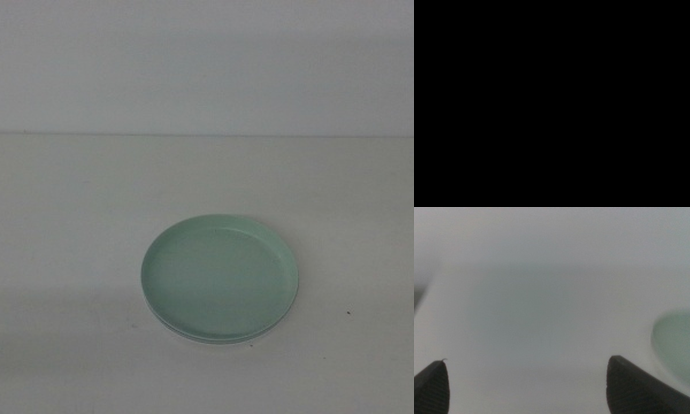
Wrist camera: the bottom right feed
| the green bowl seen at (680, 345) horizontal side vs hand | right |
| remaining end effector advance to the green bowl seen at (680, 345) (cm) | 26 |
